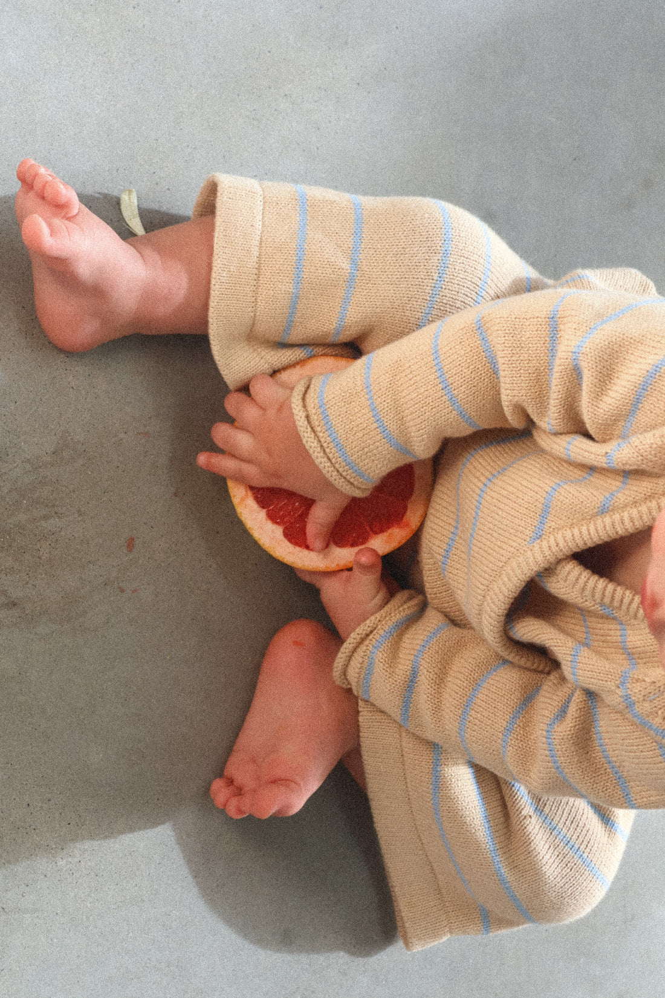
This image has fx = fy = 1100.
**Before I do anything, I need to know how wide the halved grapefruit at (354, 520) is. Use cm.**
Around 11 centimeters

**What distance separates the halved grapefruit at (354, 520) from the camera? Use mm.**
Around 592 millimeters

